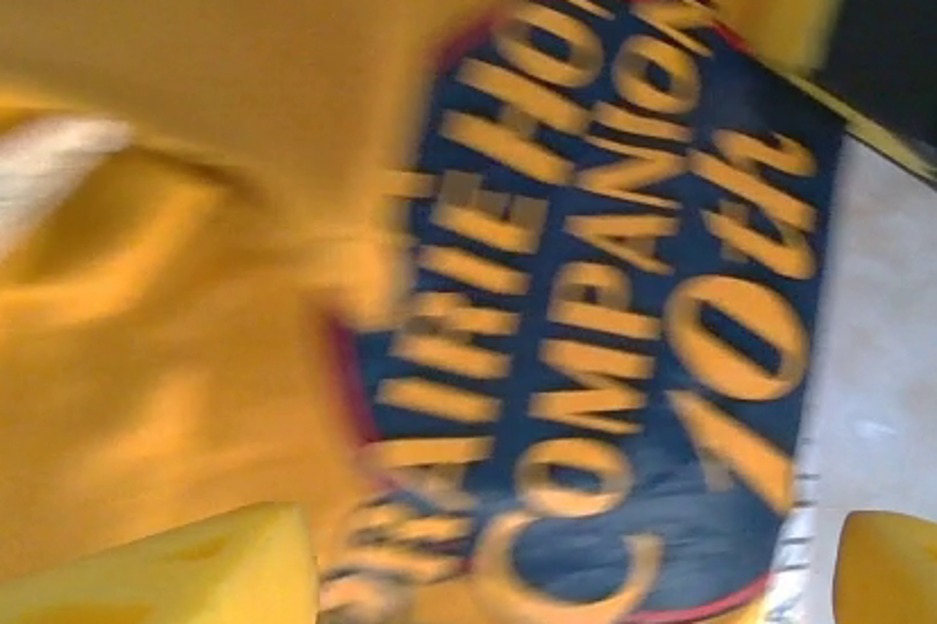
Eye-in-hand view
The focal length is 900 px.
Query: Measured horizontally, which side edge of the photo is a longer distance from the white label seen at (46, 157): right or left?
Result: right
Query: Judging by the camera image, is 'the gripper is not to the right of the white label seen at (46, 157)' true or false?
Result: false
